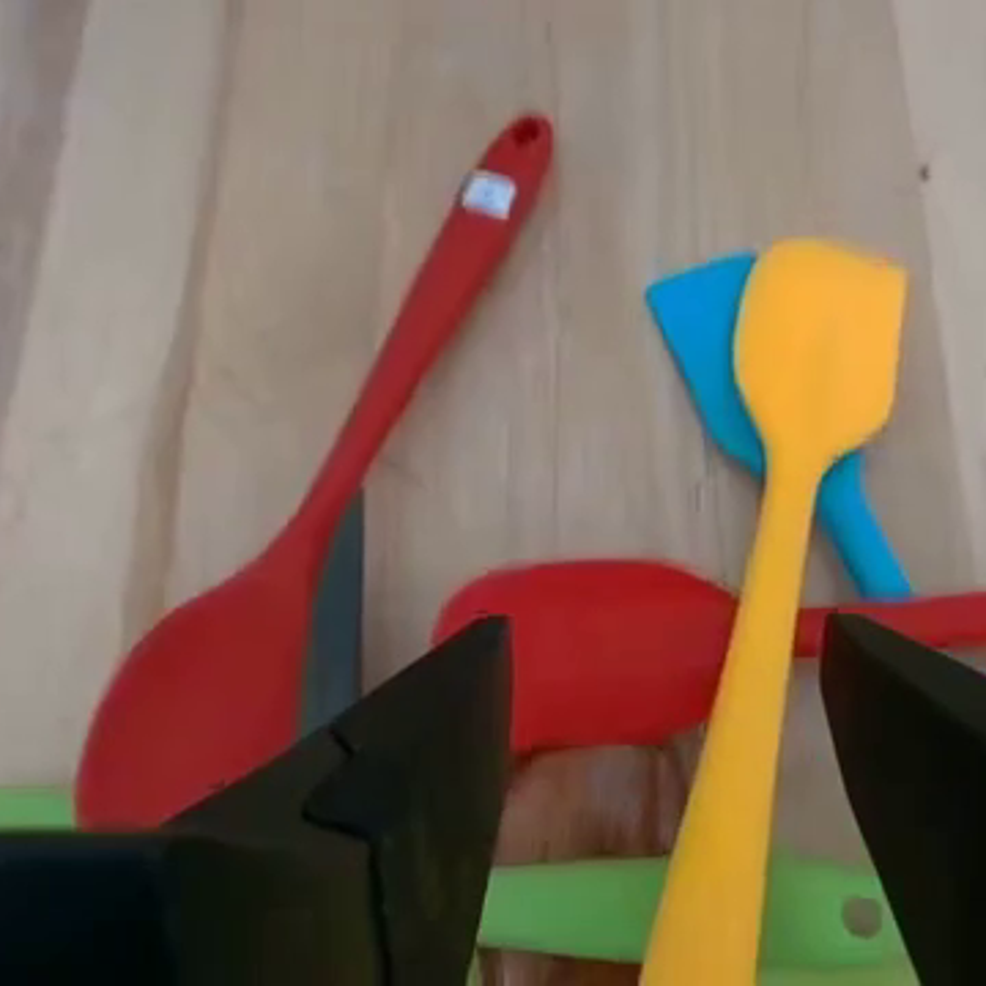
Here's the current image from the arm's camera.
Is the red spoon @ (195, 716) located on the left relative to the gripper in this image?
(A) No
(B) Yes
(B)
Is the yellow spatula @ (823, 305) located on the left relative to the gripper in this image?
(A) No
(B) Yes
(A)
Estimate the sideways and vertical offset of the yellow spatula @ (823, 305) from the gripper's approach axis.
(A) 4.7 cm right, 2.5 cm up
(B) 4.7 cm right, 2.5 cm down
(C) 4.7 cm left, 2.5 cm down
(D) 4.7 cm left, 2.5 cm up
(A)
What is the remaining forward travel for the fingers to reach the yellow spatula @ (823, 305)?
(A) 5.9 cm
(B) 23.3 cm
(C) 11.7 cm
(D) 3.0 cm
(C)
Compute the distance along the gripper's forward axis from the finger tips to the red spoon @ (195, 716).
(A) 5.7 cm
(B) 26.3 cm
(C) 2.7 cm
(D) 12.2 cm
(A)
